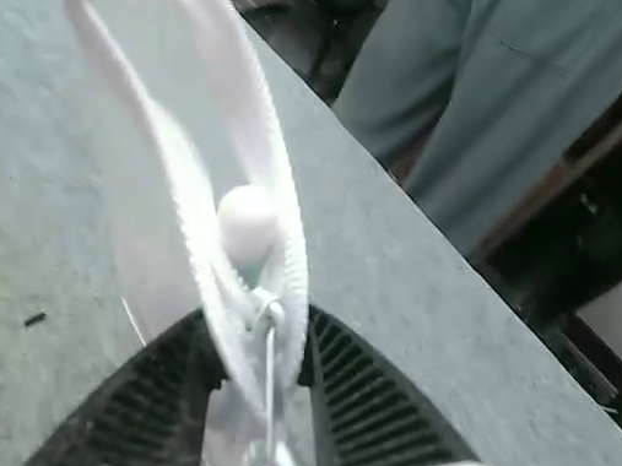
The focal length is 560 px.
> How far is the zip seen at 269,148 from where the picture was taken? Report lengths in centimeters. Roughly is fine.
Approximately 13 centimeters.
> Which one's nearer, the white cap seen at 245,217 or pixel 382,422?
Pixel 382,422.
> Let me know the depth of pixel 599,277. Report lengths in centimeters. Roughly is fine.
Approximately 158 centimeters.
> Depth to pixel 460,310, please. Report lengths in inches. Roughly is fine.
Approximately 20 inches.
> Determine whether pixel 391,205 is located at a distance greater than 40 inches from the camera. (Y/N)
N.
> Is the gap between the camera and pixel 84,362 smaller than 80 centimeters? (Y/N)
Y.
